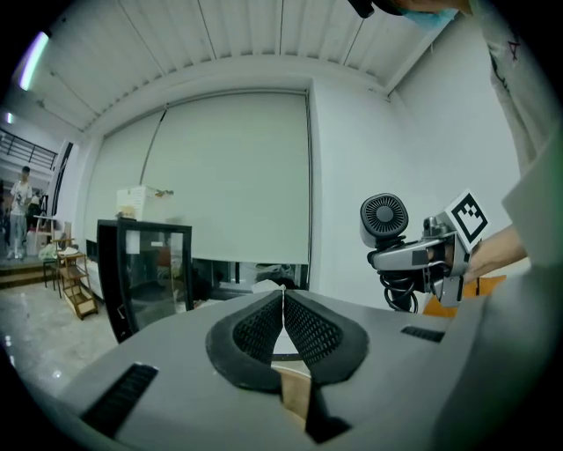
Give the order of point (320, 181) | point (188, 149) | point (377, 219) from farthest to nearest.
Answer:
point (188, 149), point (320, 181), point (377, 219)

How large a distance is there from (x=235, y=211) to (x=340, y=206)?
0.802 m

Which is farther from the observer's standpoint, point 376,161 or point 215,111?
point 215,111

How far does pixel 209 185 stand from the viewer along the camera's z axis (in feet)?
3.359

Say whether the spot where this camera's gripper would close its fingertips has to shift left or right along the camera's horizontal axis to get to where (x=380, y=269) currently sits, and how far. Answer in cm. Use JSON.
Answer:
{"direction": "right", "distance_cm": 13.5}

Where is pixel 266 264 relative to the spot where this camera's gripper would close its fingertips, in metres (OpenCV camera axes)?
(-0.150, 0.290, 1.019)

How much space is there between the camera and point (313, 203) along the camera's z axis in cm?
104.9

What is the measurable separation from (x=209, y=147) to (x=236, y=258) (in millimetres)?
1033

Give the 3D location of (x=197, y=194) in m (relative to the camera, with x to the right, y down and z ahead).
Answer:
(-0.735, -0.268, 1.012)

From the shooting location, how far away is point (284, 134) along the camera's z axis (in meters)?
1.098

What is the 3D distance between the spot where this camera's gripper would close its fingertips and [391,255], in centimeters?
14.7

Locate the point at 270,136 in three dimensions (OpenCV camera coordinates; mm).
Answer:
(-117, -821, 1087)

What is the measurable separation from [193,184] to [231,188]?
0.372m

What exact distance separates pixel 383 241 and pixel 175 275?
901mm

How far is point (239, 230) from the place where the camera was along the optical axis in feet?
3.359

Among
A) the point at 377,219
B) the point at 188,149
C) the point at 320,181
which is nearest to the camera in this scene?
the point at 377,219

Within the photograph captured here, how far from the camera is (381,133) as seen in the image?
3.210ft

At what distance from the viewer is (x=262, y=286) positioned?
916mm

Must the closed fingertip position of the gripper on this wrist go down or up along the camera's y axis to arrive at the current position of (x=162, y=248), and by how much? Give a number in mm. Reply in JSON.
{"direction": "down", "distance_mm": 71}

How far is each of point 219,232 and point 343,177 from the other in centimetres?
105.2

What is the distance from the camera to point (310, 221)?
1.068 meters

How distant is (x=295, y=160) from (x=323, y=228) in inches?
25.46

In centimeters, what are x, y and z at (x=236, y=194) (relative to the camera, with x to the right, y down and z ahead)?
(-38.3, -25.4, 103.6)

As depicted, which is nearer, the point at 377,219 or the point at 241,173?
the point at 377,219

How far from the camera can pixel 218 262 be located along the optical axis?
1.124 meters

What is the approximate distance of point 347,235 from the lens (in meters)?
0.881

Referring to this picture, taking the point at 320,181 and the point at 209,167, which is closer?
the point at 320,181
